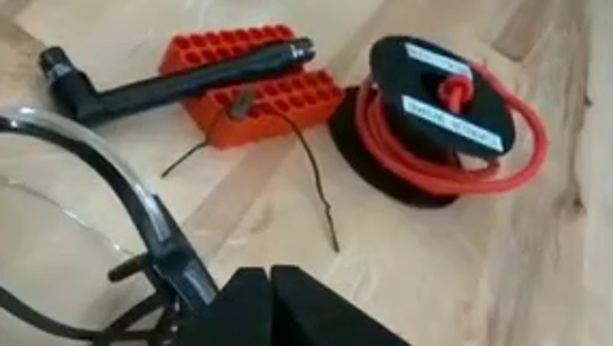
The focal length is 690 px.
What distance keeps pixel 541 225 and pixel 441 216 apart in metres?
0.059

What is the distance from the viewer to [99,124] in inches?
8.91

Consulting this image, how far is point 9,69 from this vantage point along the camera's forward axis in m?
0.229

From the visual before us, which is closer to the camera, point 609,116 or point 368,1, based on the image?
point 368,1

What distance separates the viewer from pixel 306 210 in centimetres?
25.9

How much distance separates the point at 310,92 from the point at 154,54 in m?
0.065

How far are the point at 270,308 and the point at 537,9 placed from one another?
461 millimetres

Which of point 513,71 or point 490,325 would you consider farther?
point 513,71

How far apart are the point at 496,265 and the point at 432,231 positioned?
0.030 m

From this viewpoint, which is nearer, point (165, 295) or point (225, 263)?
point (165, 295)

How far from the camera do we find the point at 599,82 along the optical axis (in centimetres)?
46.7

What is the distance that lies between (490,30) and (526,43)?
0.029 m

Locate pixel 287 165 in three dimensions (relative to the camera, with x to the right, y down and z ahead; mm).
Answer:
(-9, -3, 270)

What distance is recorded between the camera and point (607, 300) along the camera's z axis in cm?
31.8

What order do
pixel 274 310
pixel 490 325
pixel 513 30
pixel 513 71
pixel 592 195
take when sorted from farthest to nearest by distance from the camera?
pixel 513 30
pixel 513 71
pixel 592 195
pixel 490 325
pixel 274 310

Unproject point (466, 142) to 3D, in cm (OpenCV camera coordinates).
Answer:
(5.9, -1.2, 27.9)

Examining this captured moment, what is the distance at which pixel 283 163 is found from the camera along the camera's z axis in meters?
0.270

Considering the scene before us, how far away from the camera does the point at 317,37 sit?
341mm

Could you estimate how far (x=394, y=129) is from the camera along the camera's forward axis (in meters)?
0.281

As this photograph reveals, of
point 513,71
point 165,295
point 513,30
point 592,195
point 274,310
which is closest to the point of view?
point 274,310

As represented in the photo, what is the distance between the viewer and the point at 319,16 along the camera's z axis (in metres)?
0.356

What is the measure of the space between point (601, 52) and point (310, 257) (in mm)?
339

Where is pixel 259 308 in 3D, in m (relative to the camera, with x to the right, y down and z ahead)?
(-0.006, 0.017, 0.087)
